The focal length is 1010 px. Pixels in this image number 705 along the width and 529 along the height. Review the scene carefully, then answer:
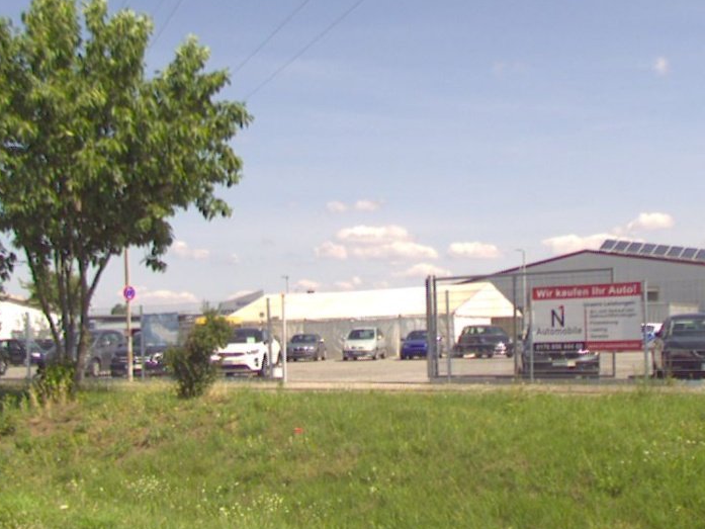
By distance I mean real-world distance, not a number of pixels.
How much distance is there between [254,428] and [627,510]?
5184 mm

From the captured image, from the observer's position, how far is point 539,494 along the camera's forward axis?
862 cm

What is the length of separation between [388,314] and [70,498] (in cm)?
4312

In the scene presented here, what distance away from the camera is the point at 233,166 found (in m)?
15.8

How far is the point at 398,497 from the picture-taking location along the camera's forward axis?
9.20 m

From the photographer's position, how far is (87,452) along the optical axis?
12.9 m

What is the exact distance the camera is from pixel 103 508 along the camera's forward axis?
33.6 feet

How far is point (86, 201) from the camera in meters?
15.5

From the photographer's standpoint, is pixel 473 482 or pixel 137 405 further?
pixel 137 405

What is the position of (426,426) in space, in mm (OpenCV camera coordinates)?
(766, 1647, 10472)

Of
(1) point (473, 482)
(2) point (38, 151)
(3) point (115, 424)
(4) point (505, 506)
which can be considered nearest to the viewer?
(4) point (505, 506)

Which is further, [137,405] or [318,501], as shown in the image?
[137,405]

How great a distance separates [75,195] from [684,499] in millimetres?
11537

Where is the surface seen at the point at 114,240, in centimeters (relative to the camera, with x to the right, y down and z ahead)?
(-362, -36, 1531)

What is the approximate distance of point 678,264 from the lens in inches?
2920

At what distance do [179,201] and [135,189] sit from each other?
77 centimetres

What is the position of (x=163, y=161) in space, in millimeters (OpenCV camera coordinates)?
(-2788, -1461, 14877)

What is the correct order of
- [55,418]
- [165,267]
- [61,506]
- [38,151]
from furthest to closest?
[165,267], [38,151], [55,418], [61,506]

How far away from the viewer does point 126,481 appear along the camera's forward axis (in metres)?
11.7

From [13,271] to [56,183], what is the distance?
182 centimetres

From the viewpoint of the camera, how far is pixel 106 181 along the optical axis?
15.0 meters

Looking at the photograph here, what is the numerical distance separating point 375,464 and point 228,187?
8.00 metres

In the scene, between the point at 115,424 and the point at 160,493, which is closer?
the point at 160,493
